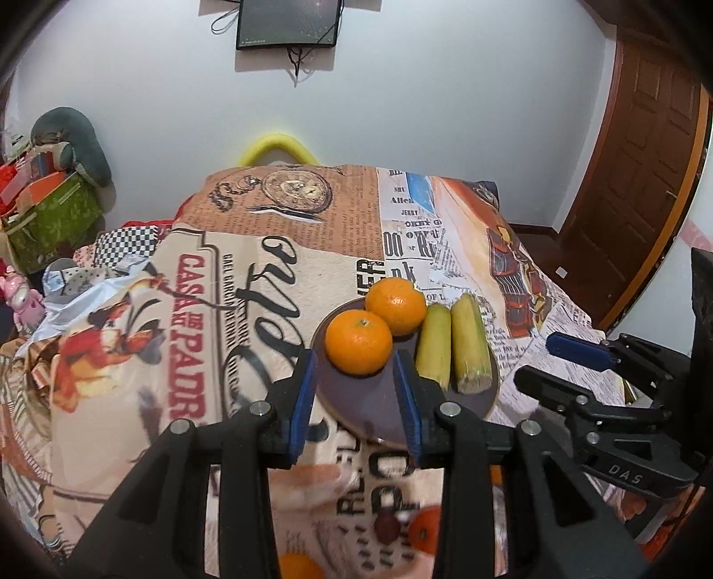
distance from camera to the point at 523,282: 39.2 cm
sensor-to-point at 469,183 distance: 58.1 cm
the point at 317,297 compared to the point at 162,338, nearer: the point at 162,338
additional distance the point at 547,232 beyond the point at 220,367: 159.2 cm
